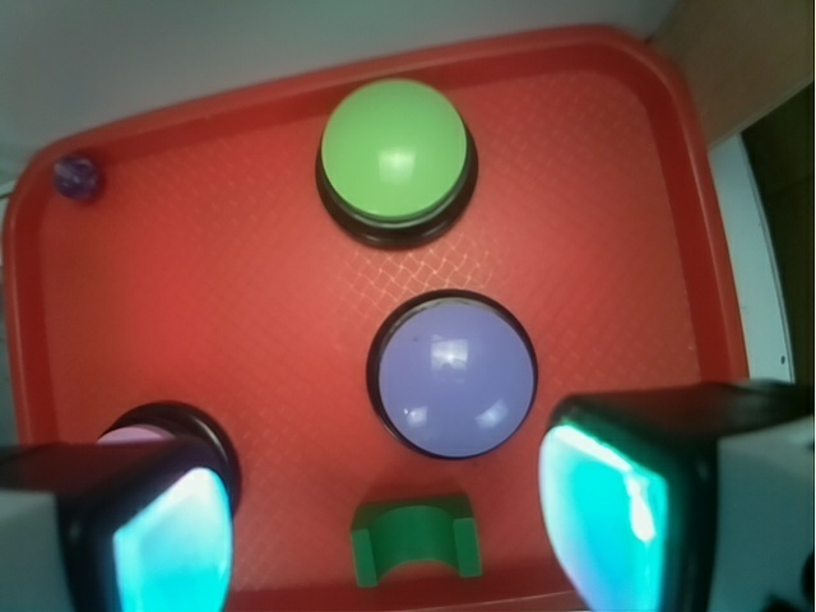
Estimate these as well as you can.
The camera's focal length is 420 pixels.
Q: Jaw opening for the green button at pixel (395,139)? Use a full sentence.
A: The width across the green button at pixel (395,139) works out to 7.0 cm.
Q: What's the z-distance of the green button at pixel (395,139) from the camera? Use a full sentence.
A: The green button at pixel (395,139) appears at a camera distance of 20.0 cm.
